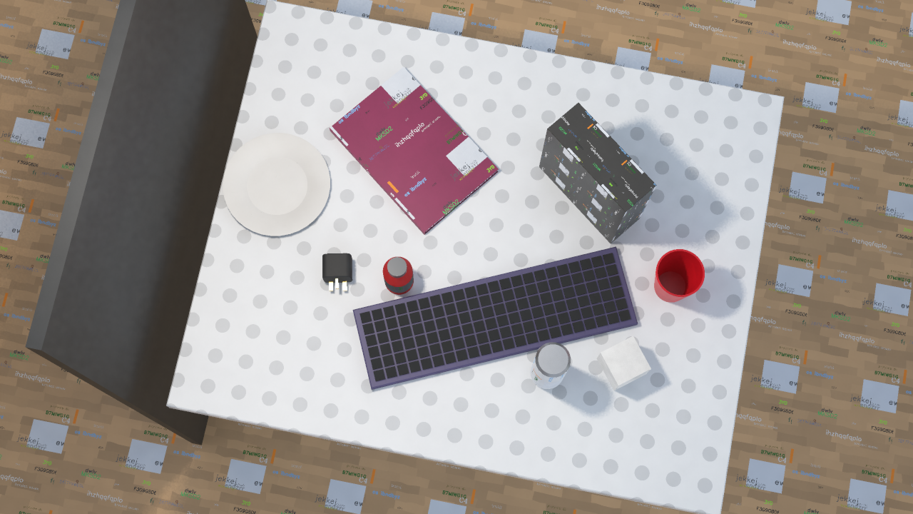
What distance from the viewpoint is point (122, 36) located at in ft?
5.836

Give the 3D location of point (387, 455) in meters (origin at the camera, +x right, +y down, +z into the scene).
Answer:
(-0.137, 0.394, 2.781)

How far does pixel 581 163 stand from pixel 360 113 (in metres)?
0.412

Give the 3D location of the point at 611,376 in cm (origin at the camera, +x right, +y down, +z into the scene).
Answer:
(24.0, 18.5, 216.4)

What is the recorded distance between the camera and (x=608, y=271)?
2.229 metres

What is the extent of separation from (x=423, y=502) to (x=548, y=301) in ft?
2.343

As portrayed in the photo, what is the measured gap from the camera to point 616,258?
7.341 feet

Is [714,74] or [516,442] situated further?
[714,74]

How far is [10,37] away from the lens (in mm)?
2981

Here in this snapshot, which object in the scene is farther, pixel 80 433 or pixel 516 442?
pixel 80 433

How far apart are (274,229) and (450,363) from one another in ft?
1.171

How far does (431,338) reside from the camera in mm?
2202

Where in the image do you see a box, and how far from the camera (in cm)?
[595,173], 208.1 cm

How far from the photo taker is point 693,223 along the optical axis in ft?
7.434

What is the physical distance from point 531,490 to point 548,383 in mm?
682

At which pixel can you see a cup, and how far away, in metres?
[678,275], 2.242 metres

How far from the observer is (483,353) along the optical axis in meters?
2.197

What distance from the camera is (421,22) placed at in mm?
2995

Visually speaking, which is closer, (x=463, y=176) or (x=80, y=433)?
(x=463, y=176)
